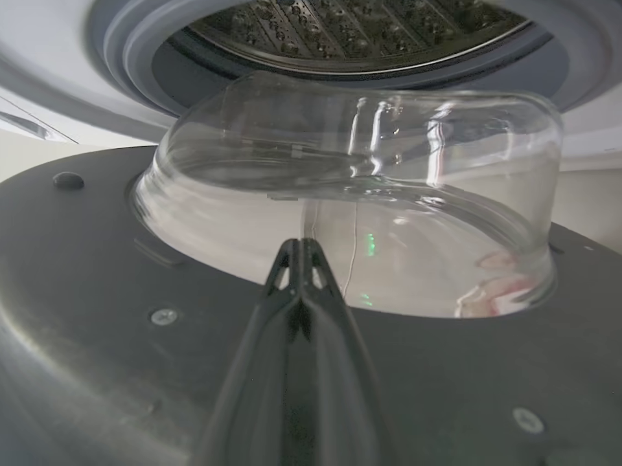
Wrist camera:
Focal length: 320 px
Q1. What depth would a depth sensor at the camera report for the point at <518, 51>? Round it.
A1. 26 cm

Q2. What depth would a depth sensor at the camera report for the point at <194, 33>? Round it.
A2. 32 cm

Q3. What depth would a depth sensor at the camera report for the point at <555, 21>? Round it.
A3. 14 cm

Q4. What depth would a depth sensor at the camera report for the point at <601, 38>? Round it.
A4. 16 cm

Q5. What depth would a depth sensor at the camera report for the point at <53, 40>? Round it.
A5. 15 cm

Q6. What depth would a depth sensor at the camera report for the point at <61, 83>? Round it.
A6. 22 cm

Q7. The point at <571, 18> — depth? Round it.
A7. 14 cm

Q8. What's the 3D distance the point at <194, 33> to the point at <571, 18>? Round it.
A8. 32 cm

